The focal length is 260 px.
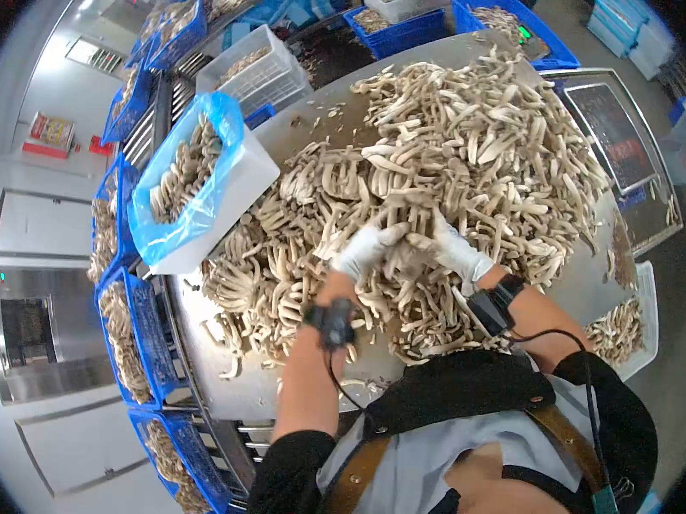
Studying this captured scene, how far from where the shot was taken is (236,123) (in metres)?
0.461

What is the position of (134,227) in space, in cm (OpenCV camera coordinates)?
(-56.9, -8.7, 55.3)

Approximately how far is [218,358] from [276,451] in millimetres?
612

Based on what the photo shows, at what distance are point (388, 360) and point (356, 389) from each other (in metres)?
0.107

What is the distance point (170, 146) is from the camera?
1.877 ft

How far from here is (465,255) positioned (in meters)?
0.385

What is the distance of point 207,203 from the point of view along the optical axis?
46.9 centimetres

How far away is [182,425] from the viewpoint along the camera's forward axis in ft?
2.409

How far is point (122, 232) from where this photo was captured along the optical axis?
2.605 feet

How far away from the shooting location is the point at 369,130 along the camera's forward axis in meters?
0.625

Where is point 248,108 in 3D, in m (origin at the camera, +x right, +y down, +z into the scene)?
(-0.619, -0.982, 1.454)

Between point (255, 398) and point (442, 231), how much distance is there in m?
0.743

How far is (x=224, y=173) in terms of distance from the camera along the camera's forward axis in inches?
17.53

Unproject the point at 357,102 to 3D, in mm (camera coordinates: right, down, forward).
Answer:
(40, -432, 646)

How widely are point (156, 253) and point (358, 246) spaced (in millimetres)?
480

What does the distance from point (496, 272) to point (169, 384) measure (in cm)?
115.0

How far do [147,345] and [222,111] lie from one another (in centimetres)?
85.8

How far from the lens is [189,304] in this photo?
0.817m
